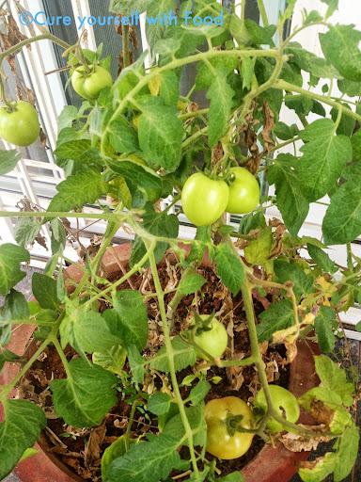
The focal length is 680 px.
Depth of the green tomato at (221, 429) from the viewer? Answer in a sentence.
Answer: The camera sees the green tomato at (221, 429) at a depth of 68.7 centimetres.
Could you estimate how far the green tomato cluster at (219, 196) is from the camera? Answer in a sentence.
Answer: Along the camera's viewing axis, the green tomato cluster at (219, 196) is 54.7 centimetres out.
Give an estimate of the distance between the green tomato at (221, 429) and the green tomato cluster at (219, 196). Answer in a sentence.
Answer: distance from the green tomato at (221, 429) to the green tomato cluster at (219, 196) is roughly 26.7 centimetres
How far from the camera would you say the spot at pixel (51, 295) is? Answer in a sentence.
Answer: The depth at the spot at pixel (51, 295) is 66.8 centimetres.
